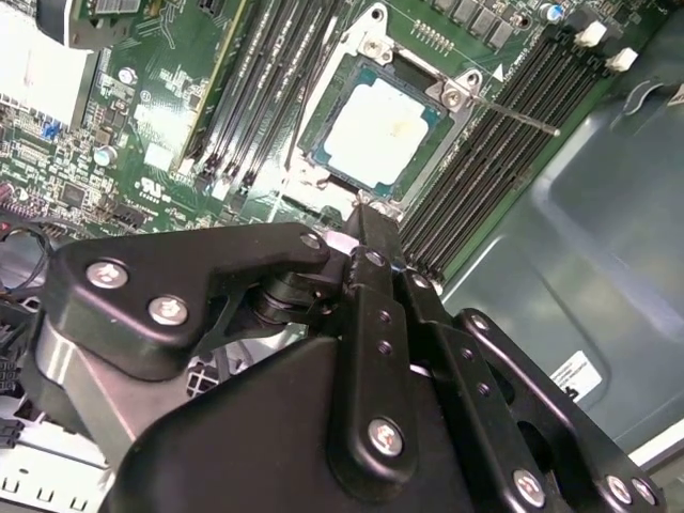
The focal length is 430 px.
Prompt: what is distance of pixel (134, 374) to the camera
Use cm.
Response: The depth is 6.8cm.

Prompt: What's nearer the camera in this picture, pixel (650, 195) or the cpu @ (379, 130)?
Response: Pixel (650, 195) is closer.

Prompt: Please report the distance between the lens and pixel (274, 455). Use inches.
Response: The depth is 2.4in.

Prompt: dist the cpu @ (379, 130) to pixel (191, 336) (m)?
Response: Looks like 0.170m.

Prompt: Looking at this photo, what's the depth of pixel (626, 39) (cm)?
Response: That's 20.2cm.

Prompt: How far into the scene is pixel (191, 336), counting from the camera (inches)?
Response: Roughly 2.8in.

